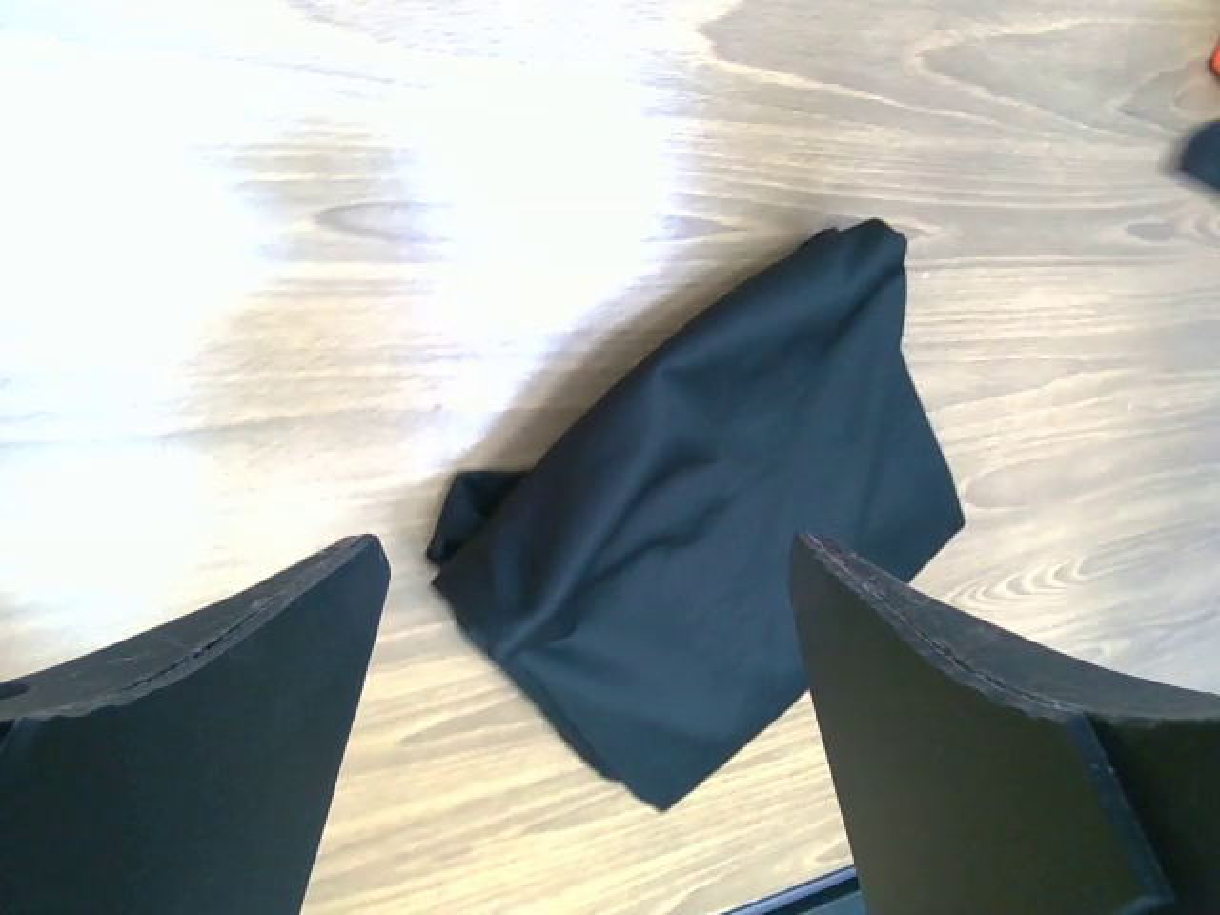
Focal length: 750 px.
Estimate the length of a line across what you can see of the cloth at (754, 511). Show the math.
True size ≈ 22.4 cm
Edge pixels: (510, 676), (917, 402)
Size in the image = √((917 − 510)² + (676 − 402)²) = 491 px
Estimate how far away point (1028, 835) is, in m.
0.07
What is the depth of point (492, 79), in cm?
25.2
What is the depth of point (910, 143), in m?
0.33
